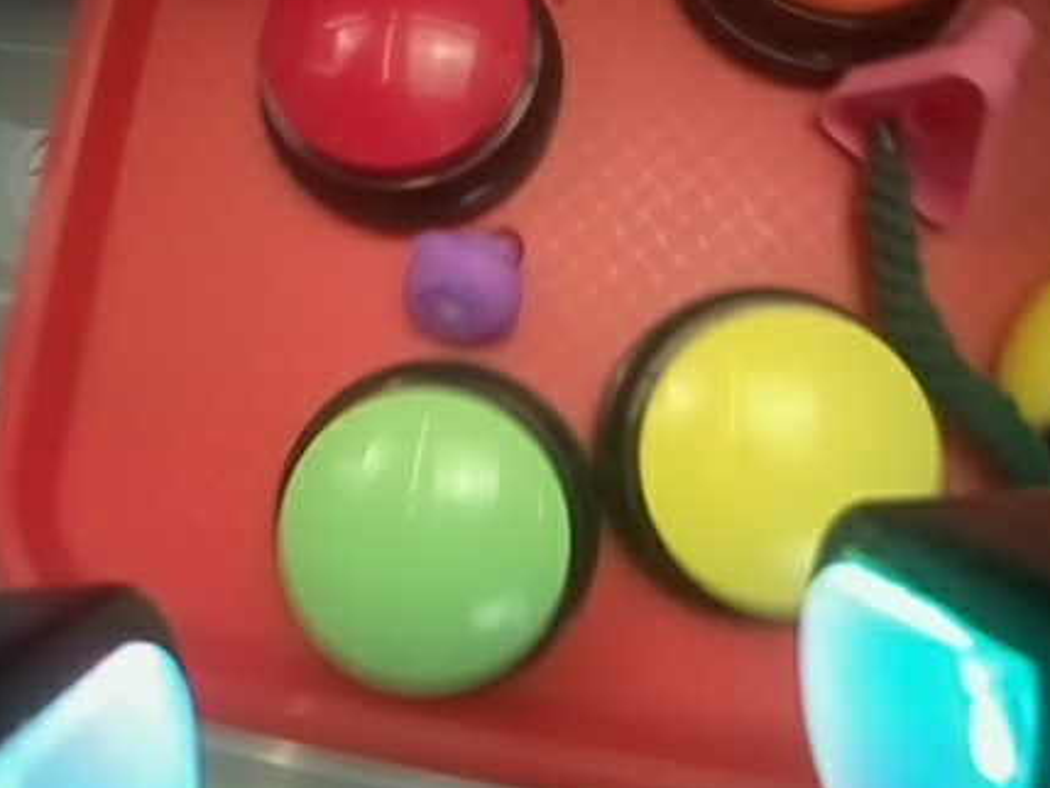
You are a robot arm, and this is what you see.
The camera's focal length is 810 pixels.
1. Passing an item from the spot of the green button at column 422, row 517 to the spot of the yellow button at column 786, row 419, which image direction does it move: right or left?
right
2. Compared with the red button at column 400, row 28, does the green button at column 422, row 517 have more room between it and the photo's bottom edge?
no
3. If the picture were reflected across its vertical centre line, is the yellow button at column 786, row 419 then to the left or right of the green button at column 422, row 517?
left
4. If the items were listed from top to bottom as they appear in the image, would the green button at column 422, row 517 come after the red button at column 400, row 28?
yes
